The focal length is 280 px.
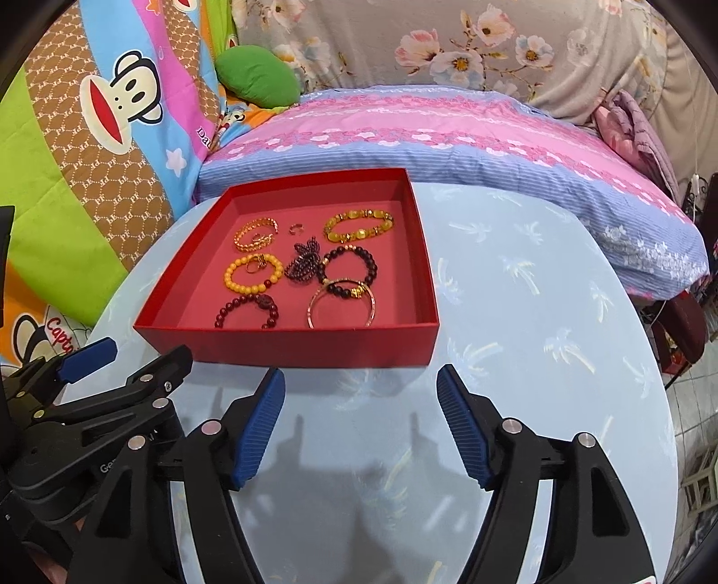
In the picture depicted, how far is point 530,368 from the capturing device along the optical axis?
0.590 ft

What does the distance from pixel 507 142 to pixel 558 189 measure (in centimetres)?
17.3

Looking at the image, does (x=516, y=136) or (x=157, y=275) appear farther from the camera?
(x=516, y=136)

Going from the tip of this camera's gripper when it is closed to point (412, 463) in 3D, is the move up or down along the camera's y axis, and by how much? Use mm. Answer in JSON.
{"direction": "down", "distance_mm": 63}

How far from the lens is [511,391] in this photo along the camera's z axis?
17.1 cm

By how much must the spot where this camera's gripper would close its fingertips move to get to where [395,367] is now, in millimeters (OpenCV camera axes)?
(24, 10, 66)

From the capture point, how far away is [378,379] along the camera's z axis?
0.625ft

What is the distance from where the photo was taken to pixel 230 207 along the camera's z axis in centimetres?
33.7

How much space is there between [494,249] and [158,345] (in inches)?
13.40

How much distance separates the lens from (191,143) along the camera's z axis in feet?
1.384

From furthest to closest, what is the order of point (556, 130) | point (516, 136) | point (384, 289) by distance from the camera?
point (556, 130) > point (516, 136) > point (384, 289)

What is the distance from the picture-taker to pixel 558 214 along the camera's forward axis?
0.315 metres

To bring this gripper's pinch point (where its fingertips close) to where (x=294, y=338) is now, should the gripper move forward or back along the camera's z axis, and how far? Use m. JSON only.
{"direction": "forward", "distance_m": 0.039}

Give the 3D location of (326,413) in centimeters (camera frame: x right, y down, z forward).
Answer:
(-2.3, 7.5, 17.7)

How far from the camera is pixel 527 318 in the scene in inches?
8.22

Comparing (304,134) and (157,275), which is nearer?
(157,275)

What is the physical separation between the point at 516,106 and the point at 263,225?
1.037 metres

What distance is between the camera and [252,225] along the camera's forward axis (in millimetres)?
336

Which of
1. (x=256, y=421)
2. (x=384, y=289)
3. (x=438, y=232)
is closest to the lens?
(x=256, y=421)

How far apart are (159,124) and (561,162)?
0.763 meters

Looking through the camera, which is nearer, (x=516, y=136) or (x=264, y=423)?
(x=264, y=423)

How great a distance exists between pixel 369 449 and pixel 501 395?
9.8 cm

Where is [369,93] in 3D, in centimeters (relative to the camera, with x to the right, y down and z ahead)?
(3.6, -78.2, 82.6)

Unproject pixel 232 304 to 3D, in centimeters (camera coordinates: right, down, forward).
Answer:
(-12.1, 0.2, 24.5)

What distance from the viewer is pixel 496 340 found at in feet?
0.657

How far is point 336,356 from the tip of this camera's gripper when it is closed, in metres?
0.055

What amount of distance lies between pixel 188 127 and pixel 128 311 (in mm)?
407
